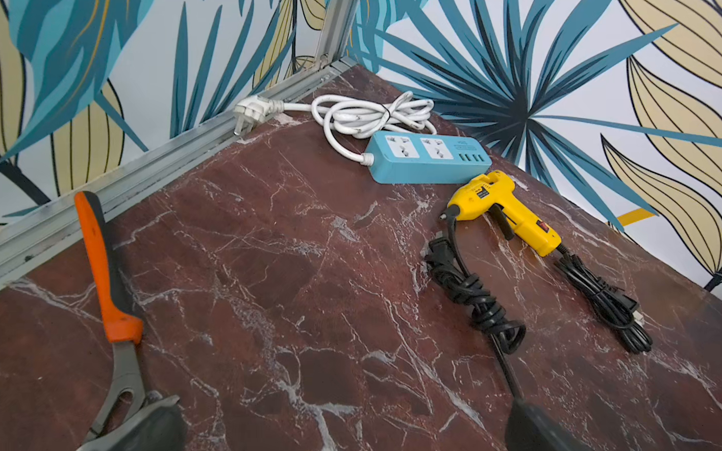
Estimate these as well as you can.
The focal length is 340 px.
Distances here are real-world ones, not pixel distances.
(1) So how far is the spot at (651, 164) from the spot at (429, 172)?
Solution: The direct distance between the spot at (651, 164) and the spot at (429, 172) works out to 32.1 centimetres.
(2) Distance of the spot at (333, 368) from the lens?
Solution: The z-distance from the camera to the spot at (333, 368) is 24.6 centimetres.
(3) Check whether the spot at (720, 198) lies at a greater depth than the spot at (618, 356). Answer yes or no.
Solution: Yes
